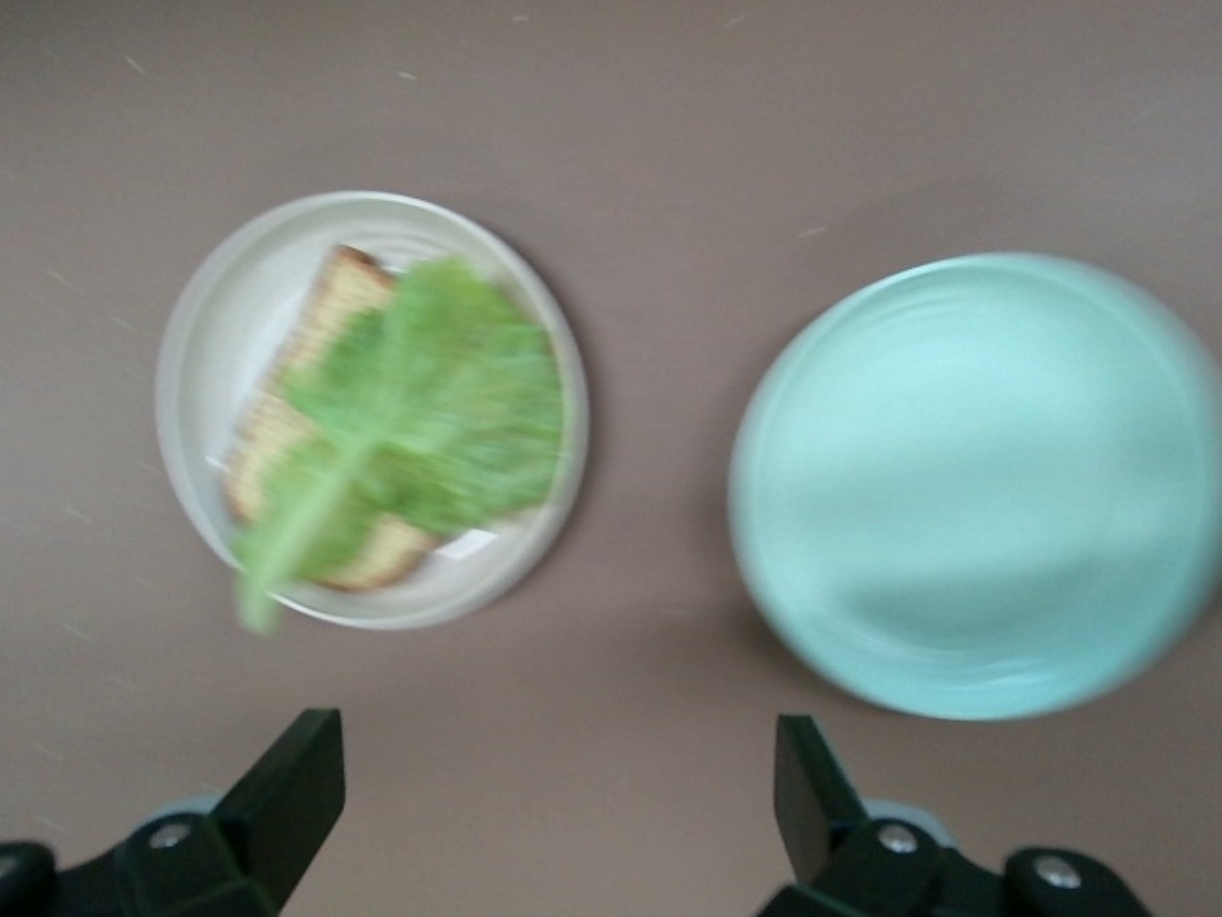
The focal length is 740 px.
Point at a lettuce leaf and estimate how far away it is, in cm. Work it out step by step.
Pixel: (434, 400)
Opposite edges: (265, 485), (551, 349)
Apparent size = sqrt((551 - 265)^2 + (485 - 349)^2) = 317 px
Real size: about 13.7 cm
Distance = focal length * real size / apparent size = 740 * 13.7 / 317 = 32.0 cm
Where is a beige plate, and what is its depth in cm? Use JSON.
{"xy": [235, 314], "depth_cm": 35.2}
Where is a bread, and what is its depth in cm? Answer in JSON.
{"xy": [354, 285], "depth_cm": 33.3}
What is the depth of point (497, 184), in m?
0.348
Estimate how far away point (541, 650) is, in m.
0.366
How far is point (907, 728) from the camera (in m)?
0.349
